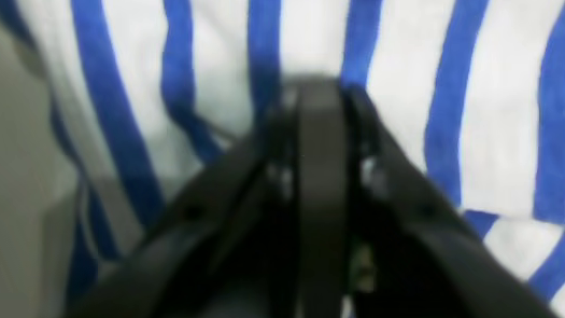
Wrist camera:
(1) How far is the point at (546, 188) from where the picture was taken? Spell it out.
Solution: thirteen centimetres
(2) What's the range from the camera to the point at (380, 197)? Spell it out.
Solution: nine centimetres
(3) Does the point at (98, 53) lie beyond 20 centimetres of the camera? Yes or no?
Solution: no
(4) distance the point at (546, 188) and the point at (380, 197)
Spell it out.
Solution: six centimetres
